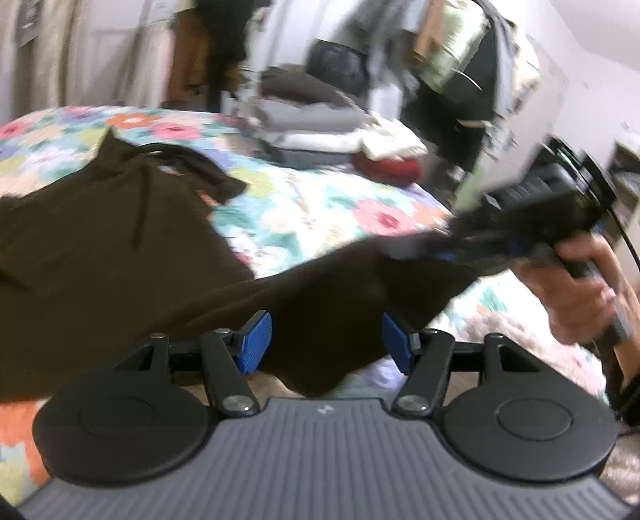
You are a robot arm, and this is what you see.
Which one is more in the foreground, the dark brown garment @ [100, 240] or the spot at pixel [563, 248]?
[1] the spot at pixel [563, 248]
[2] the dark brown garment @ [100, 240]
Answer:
1
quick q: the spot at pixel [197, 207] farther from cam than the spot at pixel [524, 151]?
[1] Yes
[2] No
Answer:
2
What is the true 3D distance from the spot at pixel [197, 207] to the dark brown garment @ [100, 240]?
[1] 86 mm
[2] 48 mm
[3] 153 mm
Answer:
3
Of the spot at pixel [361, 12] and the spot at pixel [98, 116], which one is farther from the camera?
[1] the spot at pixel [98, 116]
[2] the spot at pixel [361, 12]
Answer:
2
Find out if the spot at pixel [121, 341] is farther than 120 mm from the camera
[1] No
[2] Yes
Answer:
2
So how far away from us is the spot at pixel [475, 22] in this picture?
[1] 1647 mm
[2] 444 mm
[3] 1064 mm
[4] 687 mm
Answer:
3
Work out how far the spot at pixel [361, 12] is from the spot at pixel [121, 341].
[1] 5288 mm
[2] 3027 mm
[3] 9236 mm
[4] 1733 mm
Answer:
4
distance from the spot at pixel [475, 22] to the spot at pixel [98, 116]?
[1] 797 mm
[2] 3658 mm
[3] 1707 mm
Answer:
3
